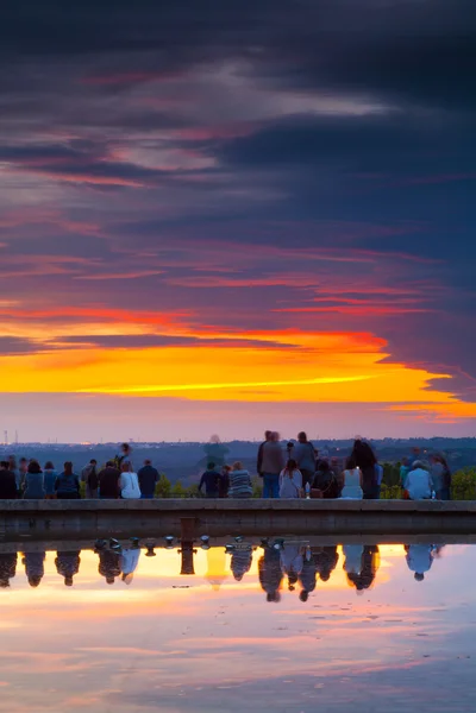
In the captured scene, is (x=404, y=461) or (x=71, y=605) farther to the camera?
(x=404, y=461)

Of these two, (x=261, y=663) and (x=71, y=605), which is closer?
(x=261, y=663)

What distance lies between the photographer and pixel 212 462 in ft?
104

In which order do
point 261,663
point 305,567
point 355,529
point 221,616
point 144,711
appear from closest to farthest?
point 144,711 < point 261,663 < point 221,616 < point 305,567 < point 355,529

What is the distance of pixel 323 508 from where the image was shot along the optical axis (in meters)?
30.0

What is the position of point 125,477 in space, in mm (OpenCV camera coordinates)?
(-2385, 2561, 31234)

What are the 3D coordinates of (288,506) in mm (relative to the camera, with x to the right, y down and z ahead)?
(1027, 3058, 29922)

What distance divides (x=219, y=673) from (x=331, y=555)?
12.0 meters

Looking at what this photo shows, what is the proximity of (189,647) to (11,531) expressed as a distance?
595 inches

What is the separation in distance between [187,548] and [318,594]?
7.33m

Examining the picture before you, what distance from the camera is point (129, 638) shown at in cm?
1584

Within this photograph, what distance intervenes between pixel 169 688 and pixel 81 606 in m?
6.04

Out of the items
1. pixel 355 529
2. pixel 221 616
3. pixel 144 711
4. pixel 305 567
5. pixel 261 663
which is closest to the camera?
pixel 144 711

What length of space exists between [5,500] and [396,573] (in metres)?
10.1

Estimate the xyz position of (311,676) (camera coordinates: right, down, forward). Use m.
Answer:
(0.67, 2.95, 13.54)

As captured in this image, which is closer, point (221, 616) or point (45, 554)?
point (221, 616)

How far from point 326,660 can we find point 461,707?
2.65 metres

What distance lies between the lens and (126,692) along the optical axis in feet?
41.8

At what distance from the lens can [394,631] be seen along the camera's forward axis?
16484 millimetres

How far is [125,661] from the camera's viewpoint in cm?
1437

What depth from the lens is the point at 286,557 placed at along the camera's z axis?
82.1 feet

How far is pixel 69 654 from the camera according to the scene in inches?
583

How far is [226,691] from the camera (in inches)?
504
